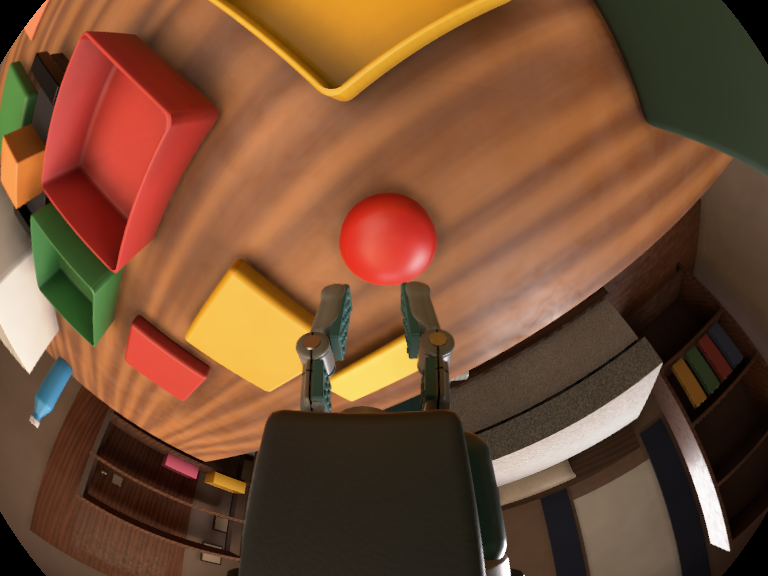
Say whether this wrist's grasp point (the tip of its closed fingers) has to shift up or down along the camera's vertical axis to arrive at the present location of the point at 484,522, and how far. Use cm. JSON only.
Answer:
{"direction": "down", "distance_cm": 3.6}

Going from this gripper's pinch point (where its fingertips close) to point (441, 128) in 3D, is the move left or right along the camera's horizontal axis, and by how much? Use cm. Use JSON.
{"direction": "right", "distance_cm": 4.0}

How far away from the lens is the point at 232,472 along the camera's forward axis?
2.29 meters

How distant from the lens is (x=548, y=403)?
2.791 ft

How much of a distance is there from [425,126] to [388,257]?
8.9cm

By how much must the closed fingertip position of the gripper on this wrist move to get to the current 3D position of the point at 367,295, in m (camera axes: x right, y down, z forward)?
(-0.010, -0.004, 0.104)

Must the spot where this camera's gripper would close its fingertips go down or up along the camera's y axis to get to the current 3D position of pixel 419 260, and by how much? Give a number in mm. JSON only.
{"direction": "up", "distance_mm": 29}

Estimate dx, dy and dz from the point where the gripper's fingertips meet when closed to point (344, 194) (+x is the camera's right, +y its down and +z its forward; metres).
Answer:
(-0.023, -0.073, 0.052)

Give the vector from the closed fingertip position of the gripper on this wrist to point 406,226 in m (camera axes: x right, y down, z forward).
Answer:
(0.018, -0.048, 0.043)

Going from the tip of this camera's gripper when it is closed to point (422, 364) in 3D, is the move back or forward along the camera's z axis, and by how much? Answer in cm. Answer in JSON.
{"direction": "back", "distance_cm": 2.3}

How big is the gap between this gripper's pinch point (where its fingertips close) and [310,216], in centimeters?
9.8

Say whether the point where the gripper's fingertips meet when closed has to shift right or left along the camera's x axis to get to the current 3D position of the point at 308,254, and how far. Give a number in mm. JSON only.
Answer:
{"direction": "left", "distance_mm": 54}

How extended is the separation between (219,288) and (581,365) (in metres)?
1.19

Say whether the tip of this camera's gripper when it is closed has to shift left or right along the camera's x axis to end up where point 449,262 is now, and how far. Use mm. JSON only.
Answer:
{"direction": "right", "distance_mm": 55}

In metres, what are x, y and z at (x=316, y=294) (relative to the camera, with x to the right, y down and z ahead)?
(-0.057, 0.005, 0.221)

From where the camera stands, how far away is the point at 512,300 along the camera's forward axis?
23.4cm

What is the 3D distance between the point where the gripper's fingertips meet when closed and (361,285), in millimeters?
99

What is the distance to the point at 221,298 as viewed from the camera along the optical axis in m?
0.19

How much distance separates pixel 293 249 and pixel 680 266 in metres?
2.34

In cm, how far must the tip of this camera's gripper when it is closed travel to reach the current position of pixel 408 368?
15.4
